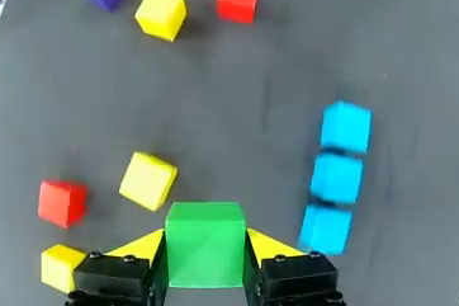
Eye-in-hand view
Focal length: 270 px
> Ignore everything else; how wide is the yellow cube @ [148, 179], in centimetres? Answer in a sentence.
For the yellow cube @ [148, 179], the width is 3 centimetres.
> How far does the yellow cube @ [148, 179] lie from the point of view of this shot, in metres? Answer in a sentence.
The camera sees the yellow cube @ [148, 179] at a depth of 0.18 metres.
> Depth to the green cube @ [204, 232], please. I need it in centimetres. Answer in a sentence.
The camera is separated from the green cube @ [204, 232] by 9 centimetres.
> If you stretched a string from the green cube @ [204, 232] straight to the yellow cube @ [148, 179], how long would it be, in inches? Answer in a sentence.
The segment joining the green cube @ [204, 232] and the yellow cube @ [148, 179] has a length of 4 inches.
